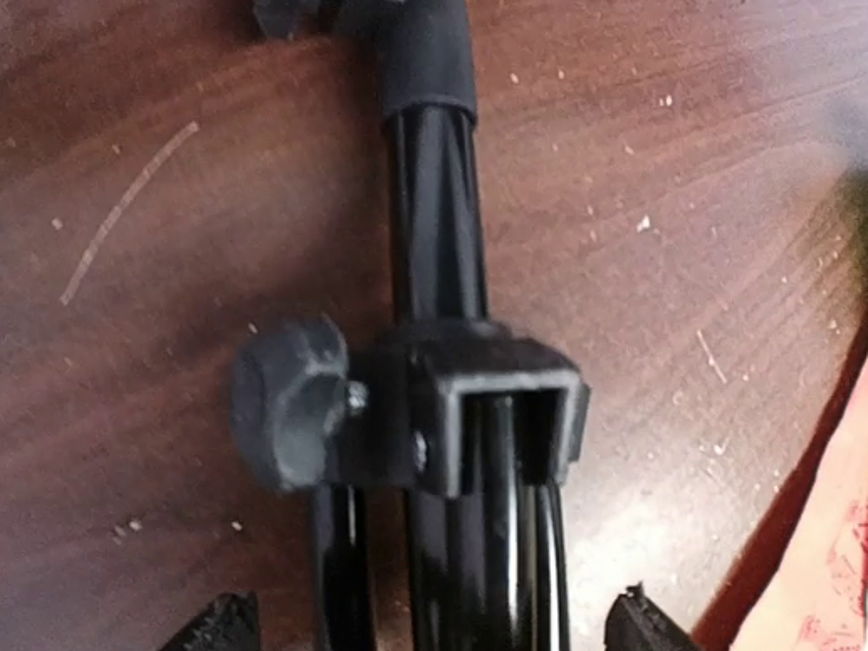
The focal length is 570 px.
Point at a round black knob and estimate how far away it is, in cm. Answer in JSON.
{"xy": [289, 405], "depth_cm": 7.3}
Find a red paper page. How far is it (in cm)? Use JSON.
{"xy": [823, 589], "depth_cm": 14.6}
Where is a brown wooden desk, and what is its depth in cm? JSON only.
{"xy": [93, 170], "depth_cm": 12.1}
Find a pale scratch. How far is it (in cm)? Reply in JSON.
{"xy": [125, 202], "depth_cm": 12.2}
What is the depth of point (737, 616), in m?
0.145
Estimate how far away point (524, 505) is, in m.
0.078
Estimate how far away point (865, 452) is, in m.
0.161
